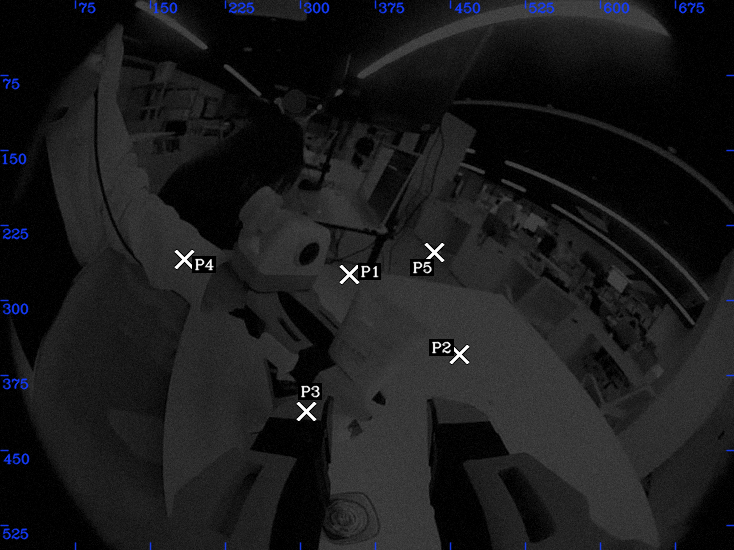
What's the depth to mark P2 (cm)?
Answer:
56.8
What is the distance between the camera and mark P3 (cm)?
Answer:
8.7
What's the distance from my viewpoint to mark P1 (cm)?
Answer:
68.8
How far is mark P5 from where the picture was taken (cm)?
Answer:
383.4
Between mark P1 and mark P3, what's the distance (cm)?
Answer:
61.0
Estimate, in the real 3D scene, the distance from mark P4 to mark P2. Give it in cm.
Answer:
58.4
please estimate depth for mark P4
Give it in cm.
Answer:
17.0
